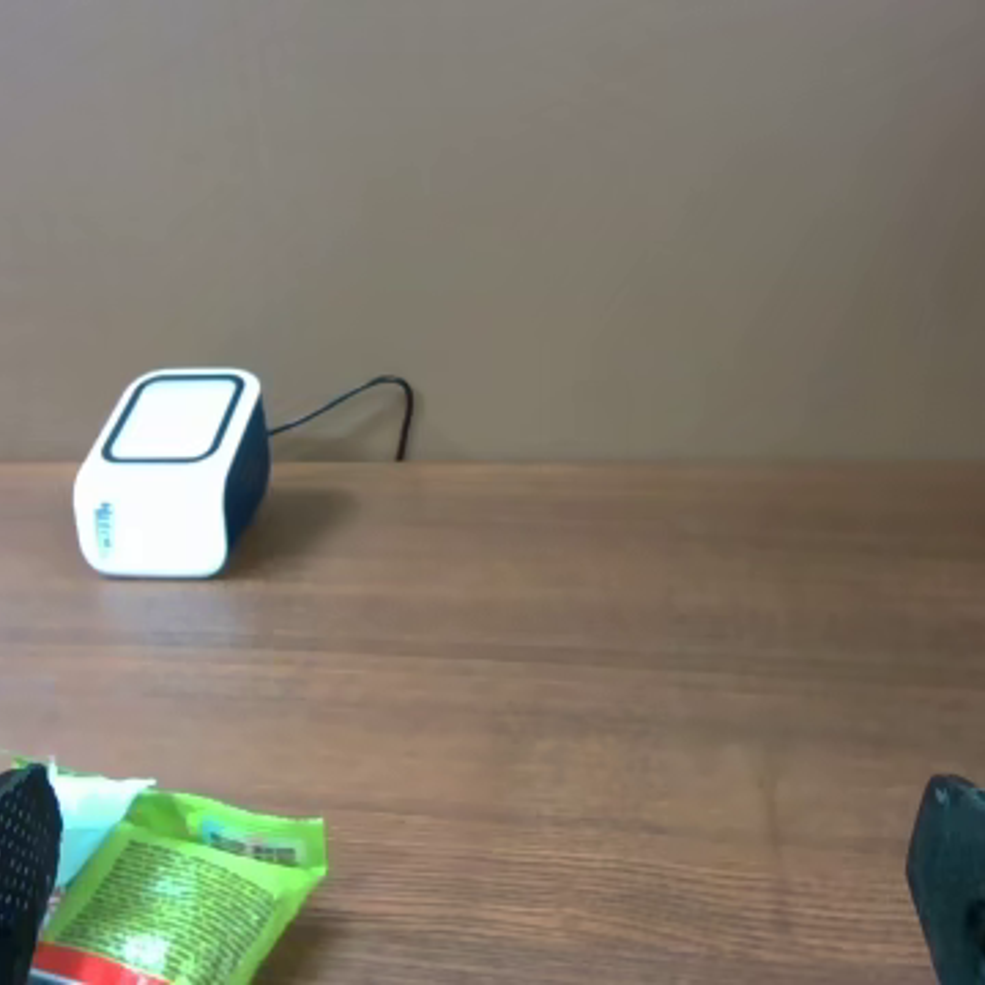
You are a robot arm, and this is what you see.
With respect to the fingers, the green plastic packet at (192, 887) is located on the left.
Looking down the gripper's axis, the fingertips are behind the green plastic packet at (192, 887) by 5in.
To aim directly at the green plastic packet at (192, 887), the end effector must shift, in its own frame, down.
